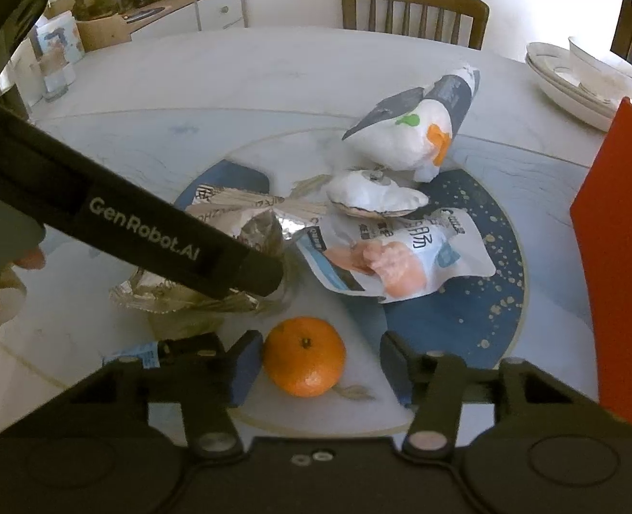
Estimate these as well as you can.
For the surface at x=494, y=253 versus the surface at x=627, y=305, the deeper object is the surface at x=494, y=253.
The Euclidean distance from the surface at x=627, y=305 to the surface at x=494, y=253 measures 9.4 centimetres.
The picture puts the surface at x=564, y=103 at a depth of 31.0 centimetres.
The range from the camera to the surface at x=593, y=39 is 74.0 centimetres.
The distance from the camera to the surface at x=461, y=195 comes out to 24.5 centimetres.
The z-distance from the camera to the surface at x=256, y=232 is 17.2 centimetres.
The distance from the camera to the surface at x=370, y=362 comes out to 17.0 centimetres.
